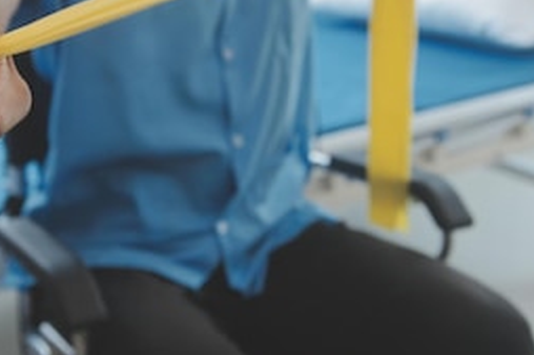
Which is closer: the yellow resistance band at [392, 82], the blue mattress at [440, 68]?
Options: the blue mattress | the yellow resistance band
-> the yellow resistance band
distance from camera to the wheelchair armrest at [417, 190]?
Options: 1.86m | 1.05m
-> 1.86m
Compute the depth of the hospital bed at [522, 24] in camera coordinates.
Options: 2.49m | 4.37m | 1.42m | 7.67m
-> 2.49m
distance from camera to the spot at [131, 91]?
Options: 1.71m | 1.03m
-> 1.71m
